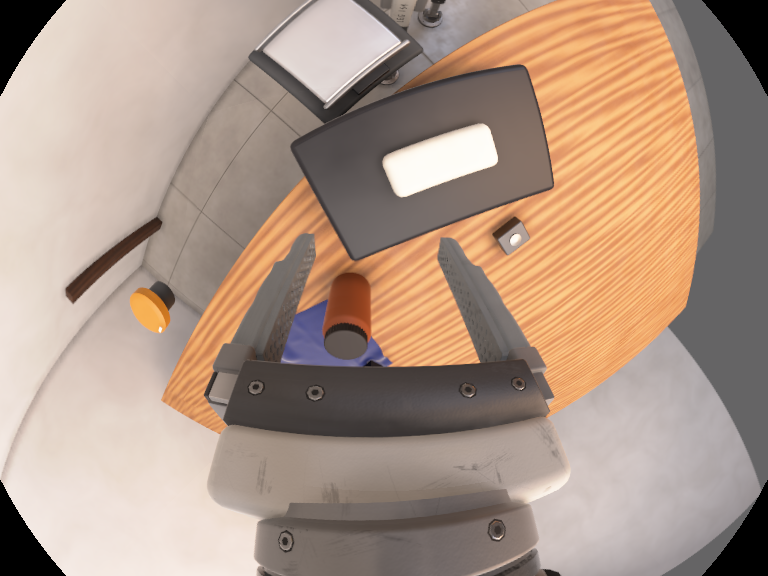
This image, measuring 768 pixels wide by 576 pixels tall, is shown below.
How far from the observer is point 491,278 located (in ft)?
1.41

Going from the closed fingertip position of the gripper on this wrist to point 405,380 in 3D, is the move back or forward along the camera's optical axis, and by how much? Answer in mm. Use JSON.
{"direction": "back", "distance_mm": 105}

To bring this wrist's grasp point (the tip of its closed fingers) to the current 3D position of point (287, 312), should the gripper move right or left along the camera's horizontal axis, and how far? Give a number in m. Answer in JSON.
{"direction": "left", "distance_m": 0.037}

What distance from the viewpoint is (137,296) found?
1.061 ft

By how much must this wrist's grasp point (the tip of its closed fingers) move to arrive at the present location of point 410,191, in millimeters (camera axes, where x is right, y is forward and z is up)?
(29, 62, 62)

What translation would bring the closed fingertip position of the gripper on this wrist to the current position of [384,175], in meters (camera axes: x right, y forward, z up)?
(0.005, 0.067, 0.081)

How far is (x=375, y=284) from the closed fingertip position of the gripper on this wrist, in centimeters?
26.0

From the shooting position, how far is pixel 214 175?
0.93 metres

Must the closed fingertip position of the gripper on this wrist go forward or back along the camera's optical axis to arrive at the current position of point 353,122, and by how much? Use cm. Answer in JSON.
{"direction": "forward", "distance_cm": 3.6}

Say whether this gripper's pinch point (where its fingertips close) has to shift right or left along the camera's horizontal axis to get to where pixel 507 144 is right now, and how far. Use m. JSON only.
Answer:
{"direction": "right", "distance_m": 0.130}

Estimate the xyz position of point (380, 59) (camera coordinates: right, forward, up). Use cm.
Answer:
(-0.4, 20.5, 25.0)

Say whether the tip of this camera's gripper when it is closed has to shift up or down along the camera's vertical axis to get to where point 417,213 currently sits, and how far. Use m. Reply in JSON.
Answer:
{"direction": "up", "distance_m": 0.049}

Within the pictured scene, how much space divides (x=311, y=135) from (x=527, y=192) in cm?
23.3

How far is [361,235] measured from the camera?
0.880ft

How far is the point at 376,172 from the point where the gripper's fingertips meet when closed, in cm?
10.6

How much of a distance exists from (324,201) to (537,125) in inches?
9.44

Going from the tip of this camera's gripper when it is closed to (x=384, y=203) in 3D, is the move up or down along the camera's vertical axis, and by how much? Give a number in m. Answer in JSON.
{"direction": "up", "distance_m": 0.057}

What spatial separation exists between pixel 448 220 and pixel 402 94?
0.451 ft

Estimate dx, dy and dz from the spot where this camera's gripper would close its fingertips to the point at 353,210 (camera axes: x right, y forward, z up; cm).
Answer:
(-2.7, 8.6, 5.1)

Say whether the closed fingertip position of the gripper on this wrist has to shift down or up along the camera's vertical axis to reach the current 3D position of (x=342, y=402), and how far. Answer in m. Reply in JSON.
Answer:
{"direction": "down", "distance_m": 0.053}
